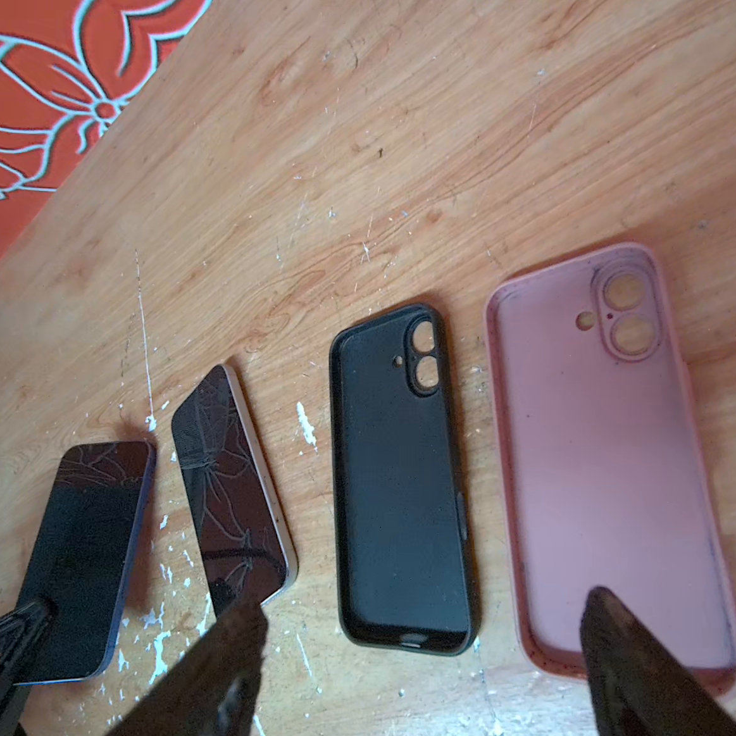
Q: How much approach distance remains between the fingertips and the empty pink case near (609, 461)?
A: 0.073 m or so.
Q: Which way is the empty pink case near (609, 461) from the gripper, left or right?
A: That's right.
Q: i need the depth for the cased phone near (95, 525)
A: Somewhere near 0.325 m.
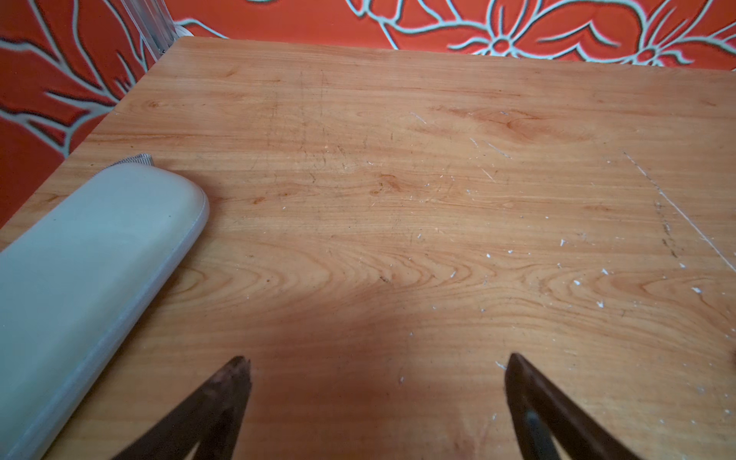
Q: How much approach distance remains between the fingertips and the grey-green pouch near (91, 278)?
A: 0.040 m or so.
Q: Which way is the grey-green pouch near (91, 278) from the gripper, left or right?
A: That's left.
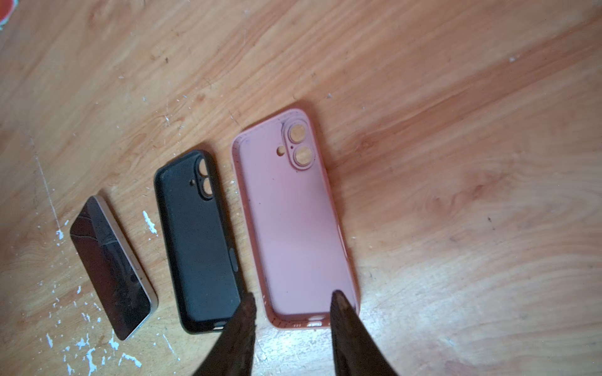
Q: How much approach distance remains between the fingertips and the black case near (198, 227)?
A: 0.096 m or so.
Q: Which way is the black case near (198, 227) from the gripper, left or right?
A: That's left.
